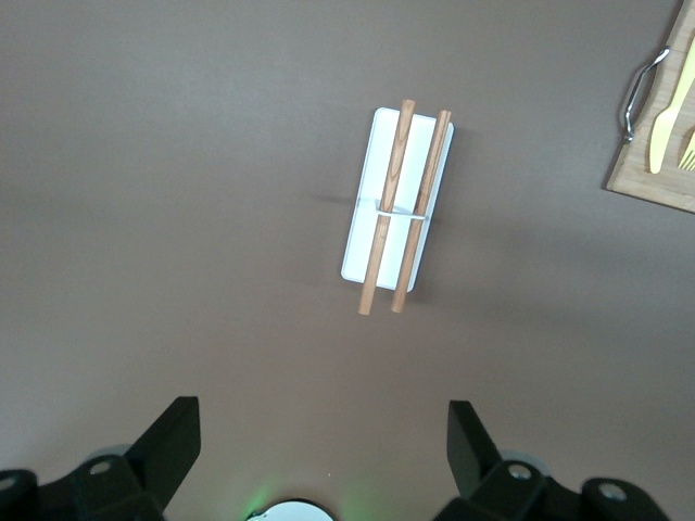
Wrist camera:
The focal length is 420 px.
Q: Which sits in front relative to the camera, the spot at pixel (388, 424) or the white tray seen at (369, 185)?
A: the white tray seen at (369, 185)
B: the spot at pixel (388, 424)
A: A
Q: Given the spot at pixel (175, 252) and the spot at pixel (610, 50), return the one farther from the camera.
A: the spot at pixel (610, 50)
B: the spot at pixel (175, 252)
A: B
Q: Give an estimate of the distance between the spot at pixel (388, 424) and the white tray seen at (369, 185).
A: 17.9 cm
B: 80.9 cm
C: 38.1 cm
D: 8.5 cm
A: C
Q: For this image, determine the depth of the spot at pixel (546, 255).
A: 102.2 cm
B: 59.4 cm
A: B
Q: Estimate the true distance between the spot at pixel (328, 378) and the spot at pixel (546, 255).
A: 37.3 cm
B: 57.7 cm
A: A
Q: What distance is the spot at pixel (328, 378) from the camera at?
A: 35.0 cm
B: 66.2 cm
A: B
Q: Find the distance between the spot at pixel (146, 212) and the camera.
A: 61.6 cm
B: 33.9 cm
A: A
